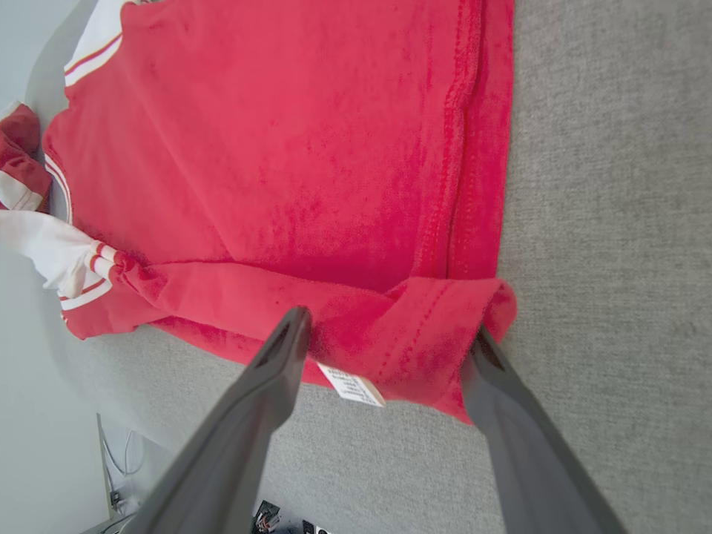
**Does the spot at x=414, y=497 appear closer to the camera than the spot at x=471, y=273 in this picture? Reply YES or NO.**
NO.

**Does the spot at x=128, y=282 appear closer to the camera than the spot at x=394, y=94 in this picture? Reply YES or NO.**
NO.

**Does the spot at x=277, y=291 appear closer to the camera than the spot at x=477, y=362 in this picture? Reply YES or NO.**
NO.

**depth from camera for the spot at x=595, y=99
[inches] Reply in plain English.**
The distance between the lens and the spot at x=595, y=99 is 4.4 inches.

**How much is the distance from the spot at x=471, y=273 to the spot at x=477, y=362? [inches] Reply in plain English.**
The real-world distance between the spot at x=471, y=273 and the spot at x=477, y=362 is approximately 2.2 inches.

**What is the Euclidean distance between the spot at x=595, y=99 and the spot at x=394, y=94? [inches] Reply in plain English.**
As the crow flies, the spot at x=595, y=99 to the spot at x=394, y=94 is 2.9 inches.

